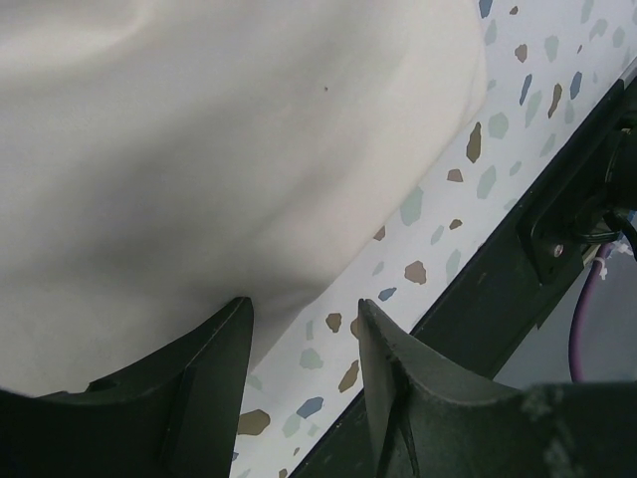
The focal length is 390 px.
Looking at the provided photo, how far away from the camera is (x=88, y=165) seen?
0.099 meters

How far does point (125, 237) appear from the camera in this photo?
0.368ft

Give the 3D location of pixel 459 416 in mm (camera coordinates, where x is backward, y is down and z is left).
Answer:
(-44, 20, -15)

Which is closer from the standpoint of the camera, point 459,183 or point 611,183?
point 459,183

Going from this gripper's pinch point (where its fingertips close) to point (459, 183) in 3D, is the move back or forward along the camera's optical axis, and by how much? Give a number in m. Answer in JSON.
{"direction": "forward", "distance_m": 0.058}

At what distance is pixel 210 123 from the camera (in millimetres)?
110

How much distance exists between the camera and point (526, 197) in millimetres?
246

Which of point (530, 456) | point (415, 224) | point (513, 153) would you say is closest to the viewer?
point (530, 456)

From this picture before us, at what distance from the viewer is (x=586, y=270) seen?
32.8 cm

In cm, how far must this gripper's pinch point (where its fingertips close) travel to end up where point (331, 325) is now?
4.4

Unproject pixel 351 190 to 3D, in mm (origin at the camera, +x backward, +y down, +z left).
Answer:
(-151, -20, -10)

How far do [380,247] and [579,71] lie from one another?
0.174 meters

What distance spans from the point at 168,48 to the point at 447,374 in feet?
0.340

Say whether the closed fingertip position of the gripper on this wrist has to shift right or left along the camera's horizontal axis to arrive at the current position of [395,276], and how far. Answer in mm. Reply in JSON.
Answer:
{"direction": "right", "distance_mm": 45}

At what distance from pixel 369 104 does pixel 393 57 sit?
0.062 feet

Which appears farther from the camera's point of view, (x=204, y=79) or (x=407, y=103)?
(x=407, y=103)

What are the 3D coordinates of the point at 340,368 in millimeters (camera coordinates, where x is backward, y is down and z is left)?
(-202, 66, -8)

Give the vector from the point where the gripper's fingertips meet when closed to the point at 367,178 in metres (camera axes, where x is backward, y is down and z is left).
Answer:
(-0.006, -0.050, -0.025)

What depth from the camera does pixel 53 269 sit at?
0.106 meters

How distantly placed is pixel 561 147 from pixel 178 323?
0.840ft

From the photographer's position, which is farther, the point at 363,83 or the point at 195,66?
the point at 363,83

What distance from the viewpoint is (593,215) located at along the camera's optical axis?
27.9 centimetres

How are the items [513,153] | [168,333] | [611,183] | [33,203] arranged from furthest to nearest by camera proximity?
[611,183] → [513,153] → [168,333] → [33,203]

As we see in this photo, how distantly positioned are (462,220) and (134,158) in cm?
17.3

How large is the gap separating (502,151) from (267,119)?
15.5 centimetres

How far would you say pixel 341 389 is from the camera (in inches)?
8.21

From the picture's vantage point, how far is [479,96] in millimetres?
175
